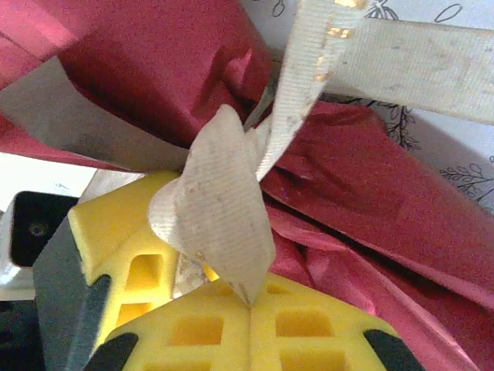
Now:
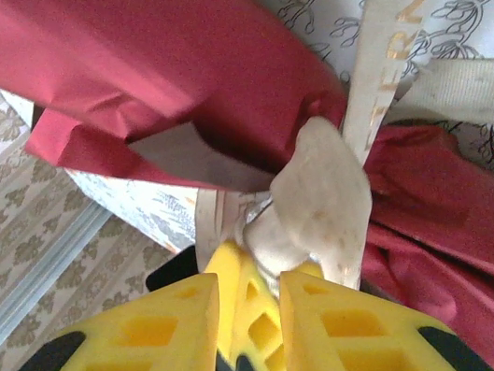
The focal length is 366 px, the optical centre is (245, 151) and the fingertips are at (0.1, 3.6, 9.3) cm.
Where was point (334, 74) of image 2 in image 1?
[253, 28]
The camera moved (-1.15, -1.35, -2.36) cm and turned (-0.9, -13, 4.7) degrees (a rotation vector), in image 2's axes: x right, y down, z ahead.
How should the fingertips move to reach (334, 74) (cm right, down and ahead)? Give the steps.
Match in image 1: (253, 28)
Lens distortion: small
Corrected for the turn = (253, 28) rotated by (0.9, 13, -4.7) degrees = (327, 14)
Parallax in y = 14 - 74 = -60 px
Pixels from centre = 14 - 151 = -137 px
Depth = (focal length * move down - pixels from centre * move ahead) / parallax = (366 * (-1.35) - (-137) * (-2.36)) / (-60) = (-494.1 - 323.32) / (-60) = -817.42 / (-60) = 13.6 cm
Right of the camera = (x - centre x) * depth / focal length = (334 - 245) * 13.6 / 366 = 3.3 cm
Down from the camera = (y - centre y) * depth / focal length = (74 - 151) * 13.6 / 366 = -2.9 cm
From the fingertips = (right, down, depth) - fingertips = (3.3, -2.9, 13.6) - (0.1, 3.6, 9.3) = (3.2, -6.5, 4.3) cm
Is that point where the fingertips would close? no
